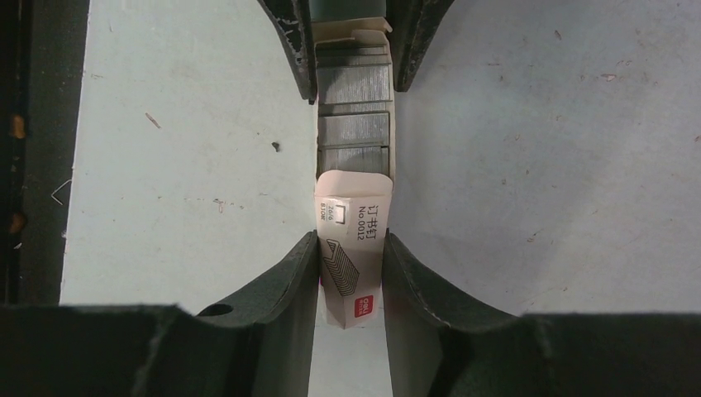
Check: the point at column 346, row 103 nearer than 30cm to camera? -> yes
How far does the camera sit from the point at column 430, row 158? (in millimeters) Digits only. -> 147
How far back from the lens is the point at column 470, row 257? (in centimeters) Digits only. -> 16.6
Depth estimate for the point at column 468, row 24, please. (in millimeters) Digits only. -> 130
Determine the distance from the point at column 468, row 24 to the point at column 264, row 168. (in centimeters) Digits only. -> 9.4
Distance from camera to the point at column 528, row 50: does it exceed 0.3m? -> no
